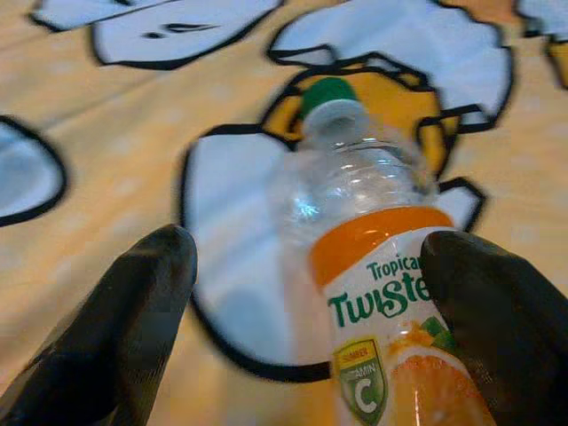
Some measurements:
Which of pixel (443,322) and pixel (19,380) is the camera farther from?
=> Pixel (443,322) is more distant.
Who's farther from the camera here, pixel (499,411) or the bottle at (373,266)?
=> The bottle at (373,266) is further away.
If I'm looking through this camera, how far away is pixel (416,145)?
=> It's about 15.9 centimetres away.
